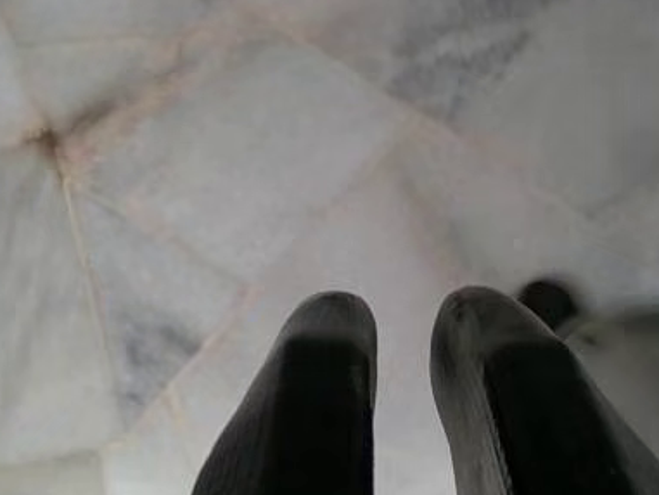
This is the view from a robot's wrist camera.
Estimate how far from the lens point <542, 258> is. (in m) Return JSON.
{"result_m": 0.645}
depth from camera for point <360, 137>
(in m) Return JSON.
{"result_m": 0.679}
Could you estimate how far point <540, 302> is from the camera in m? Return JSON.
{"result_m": 0.630}
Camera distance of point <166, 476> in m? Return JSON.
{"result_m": 0.702}
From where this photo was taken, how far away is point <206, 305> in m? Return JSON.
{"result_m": 0.701}
